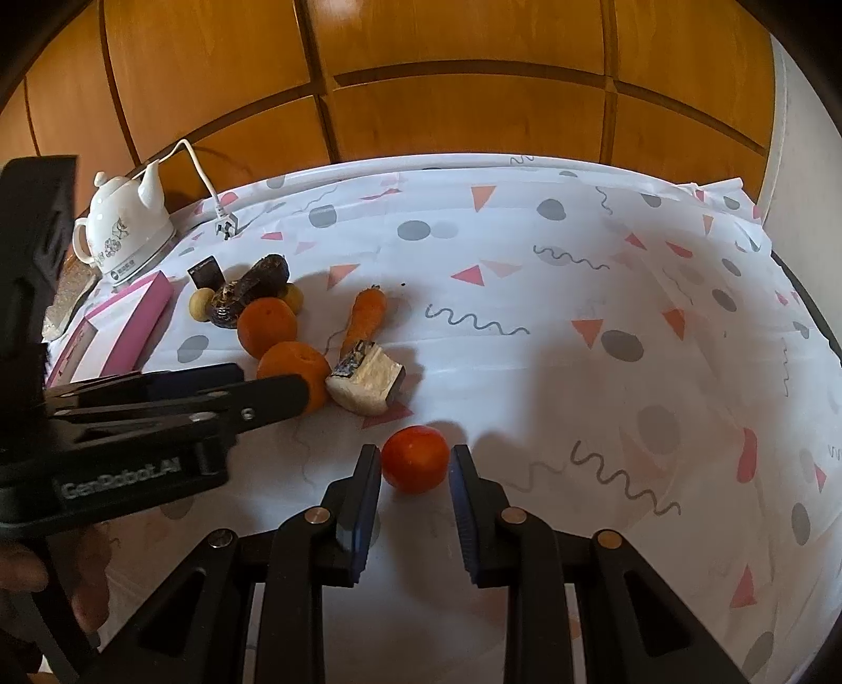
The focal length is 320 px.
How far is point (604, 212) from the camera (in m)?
0.268
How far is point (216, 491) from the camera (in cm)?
14.0
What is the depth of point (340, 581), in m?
0.064
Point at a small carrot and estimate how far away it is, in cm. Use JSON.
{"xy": [369, 305], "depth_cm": 20.1}
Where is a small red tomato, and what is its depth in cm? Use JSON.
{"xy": [416, 454], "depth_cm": 12.4}
